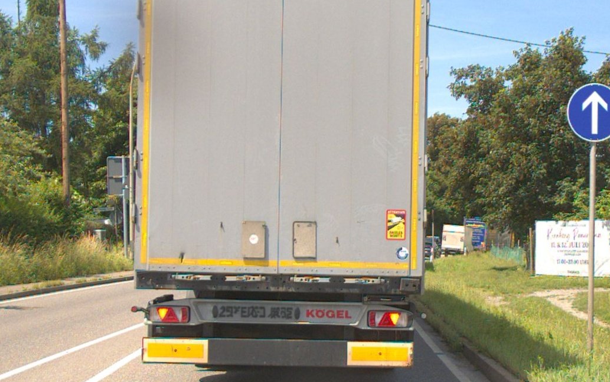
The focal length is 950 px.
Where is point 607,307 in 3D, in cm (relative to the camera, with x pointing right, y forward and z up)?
(663, 2065, -242)

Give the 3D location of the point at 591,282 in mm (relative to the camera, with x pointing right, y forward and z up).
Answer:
(8883, 29305, -2683)

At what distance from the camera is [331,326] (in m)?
8.71

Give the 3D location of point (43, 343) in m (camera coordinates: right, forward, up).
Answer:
(-3.53, 12.90, -1.96)

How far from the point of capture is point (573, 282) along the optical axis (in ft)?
96.3

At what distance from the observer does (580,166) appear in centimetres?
3499

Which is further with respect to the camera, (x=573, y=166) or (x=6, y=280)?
(x=573, y=166)

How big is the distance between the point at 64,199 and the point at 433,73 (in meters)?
27.2

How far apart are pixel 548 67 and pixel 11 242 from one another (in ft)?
67.3

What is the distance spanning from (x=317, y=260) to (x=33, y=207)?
23948 mm

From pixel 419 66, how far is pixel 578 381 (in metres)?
2.90

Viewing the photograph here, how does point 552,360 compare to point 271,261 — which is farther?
point 552,360

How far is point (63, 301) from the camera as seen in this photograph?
20.4 meters

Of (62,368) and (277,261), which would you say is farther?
(62,368)

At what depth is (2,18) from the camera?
4065cm

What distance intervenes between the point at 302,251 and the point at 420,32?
209 centimetres

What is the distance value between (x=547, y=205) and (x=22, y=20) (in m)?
24.1

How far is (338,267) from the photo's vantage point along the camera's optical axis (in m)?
8.20

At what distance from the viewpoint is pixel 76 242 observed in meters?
33.1

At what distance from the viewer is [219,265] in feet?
27.1

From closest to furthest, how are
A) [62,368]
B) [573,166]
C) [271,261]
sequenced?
[271,261]
[62,368]
[573,166]

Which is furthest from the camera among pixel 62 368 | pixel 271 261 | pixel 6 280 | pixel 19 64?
pixel 19 64

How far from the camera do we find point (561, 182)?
34.5 meters
